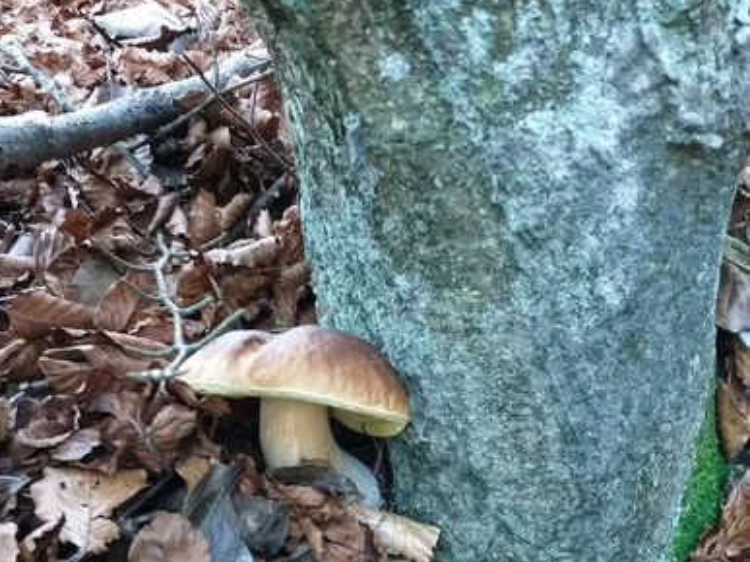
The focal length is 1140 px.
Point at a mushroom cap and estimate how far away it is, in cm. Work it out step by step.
Pixel: (305, 374)
Edges: (192, 355), (406, 396)
Size in the image = √((406 - 192)² + (396 - 355)²) = 218 px
True size ≈ 10.9 cm
Distance = focal length × true size / size in the image = 1140 × 10.9 / 218 = 57.0 cm
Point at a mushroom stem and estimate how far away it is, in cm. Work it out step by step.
Pixel: (309, 442)
Edges: (260, 407), (382, 500)
Size in the image = √((382 - 260)² + (500 - 407)²) = 153 px
True size ≈ 8.5 cm
Distance = focal length × true size / size in the image = 1140 × 8.5 / 153 = 63.3 cm
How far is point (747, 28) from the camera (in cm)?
52.9
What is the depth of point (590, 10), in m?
0.503
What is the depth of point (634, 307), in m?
0.574
